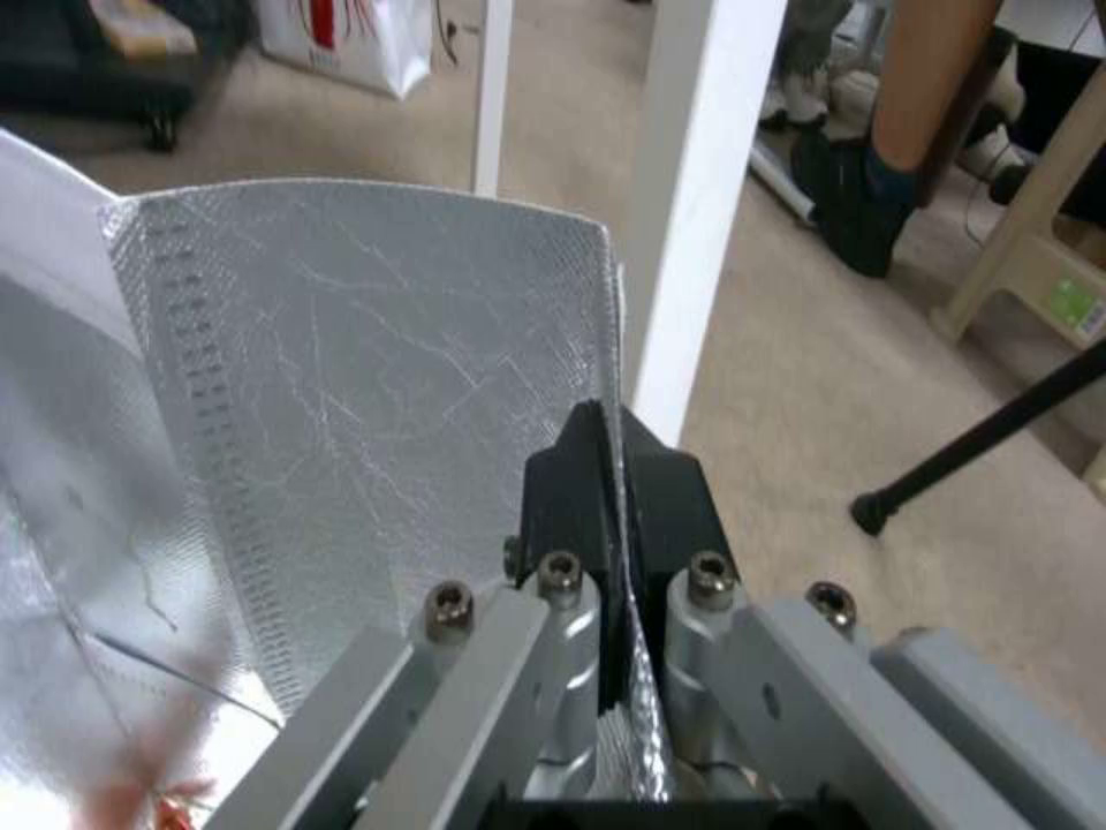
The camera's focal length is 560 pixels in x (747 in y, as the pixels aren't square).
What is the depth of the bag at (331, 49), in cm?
110.3
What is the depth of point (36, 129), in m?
0.751
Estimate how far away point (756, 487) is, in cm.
53.8
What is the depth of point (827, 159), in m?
1.008
